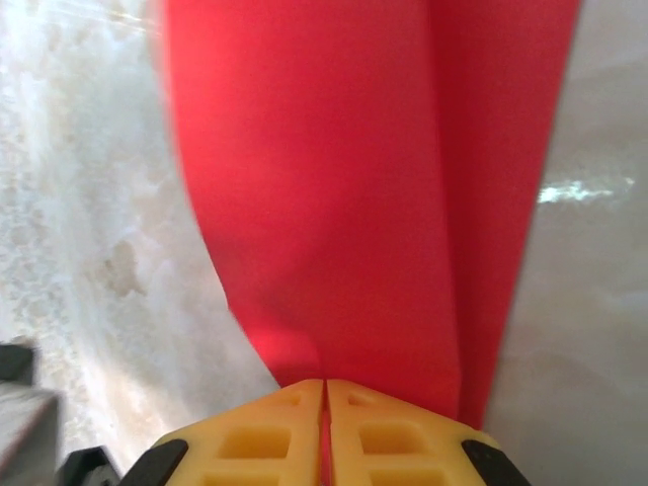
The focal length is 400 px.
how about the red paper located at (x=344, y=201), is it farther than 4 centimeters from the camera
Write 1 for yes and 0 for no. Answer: 1
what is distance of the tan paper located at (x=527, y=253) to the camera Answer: I can't find the tan paper in this picture.
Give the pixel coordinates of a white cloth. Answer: I can't spot any white cloth.
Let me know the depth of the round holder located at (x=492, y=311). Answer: This photo doesn't show any round holder.
